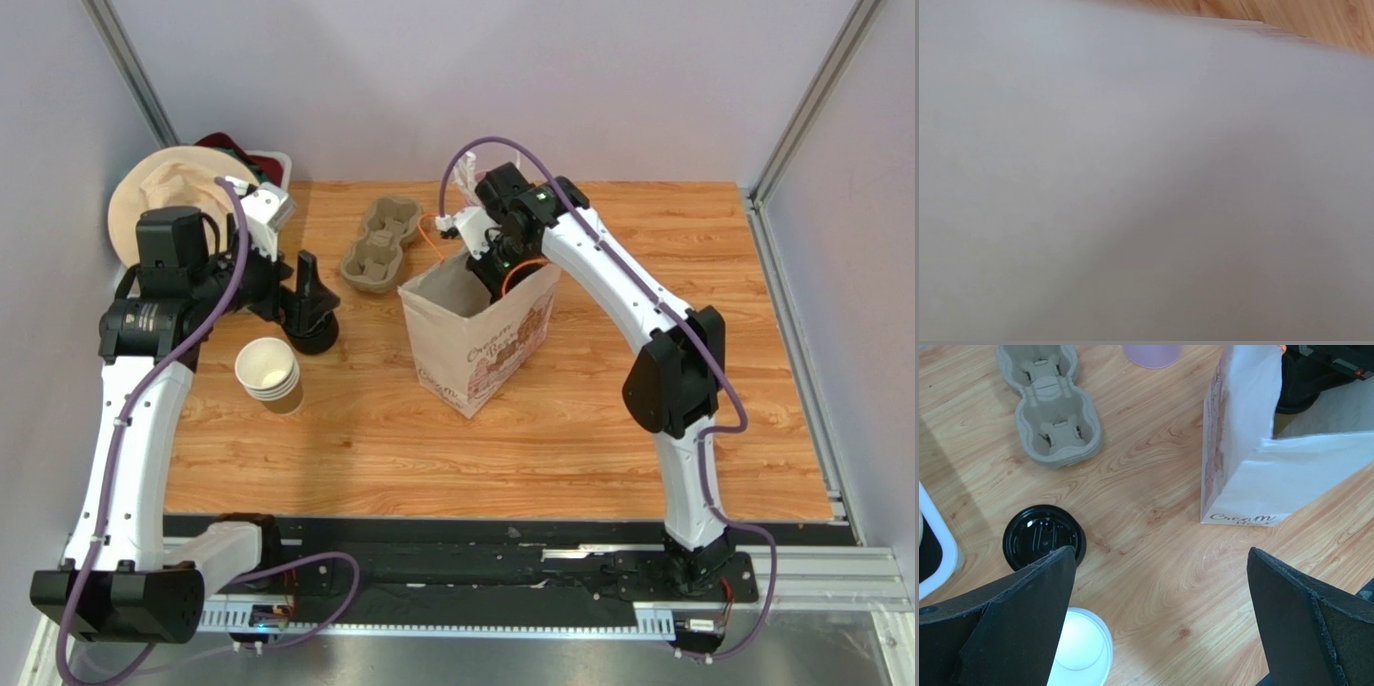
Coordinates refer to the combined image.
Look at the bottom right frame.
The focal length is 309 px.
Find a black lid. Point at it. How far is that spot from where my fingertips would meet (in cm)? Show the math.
Where the fingertips would meet: pixel (1160, 557), depth ≈ 14.9 cm
Black lid: pixel (1043, 537), depth ≈ 36.3 cm
Forward = object depth - fingertip depth = 36.3 - 14.9 = 21.4 cm
Right of the fingertips ≈ -13.9 cm
Down from the fingertips ≈ 0.4 cm
Straight-line distance = √(forward² + right² + down²) = √(21.4² + (-13.9)² + 0.4²) = 25.5 cm
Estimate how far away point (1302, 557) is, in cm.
46.9
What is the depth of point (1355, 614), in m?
0.073
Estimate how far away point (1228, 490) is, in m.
0.323
